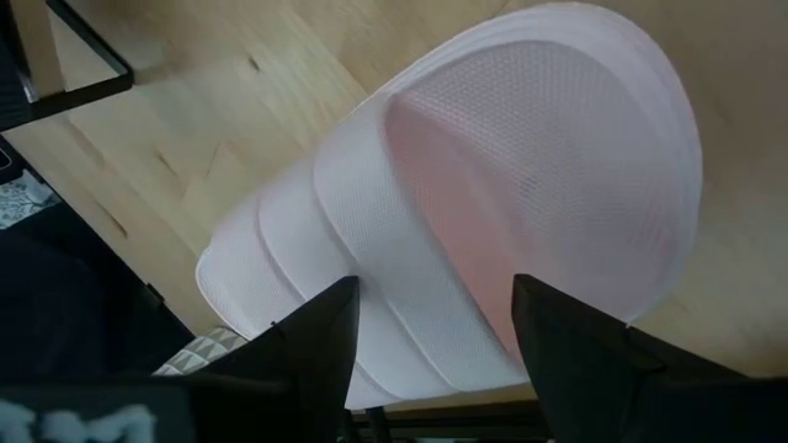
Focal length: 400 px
Sideways, where's the ribbed strap at (308, 266) compared to the fingertips? Don't use digits.
left by four centimetres

Would the hand remain short of the ribbed strap at (308, 266) following a 3.6 centimetres forward move along its axis? Return a boolean.
false

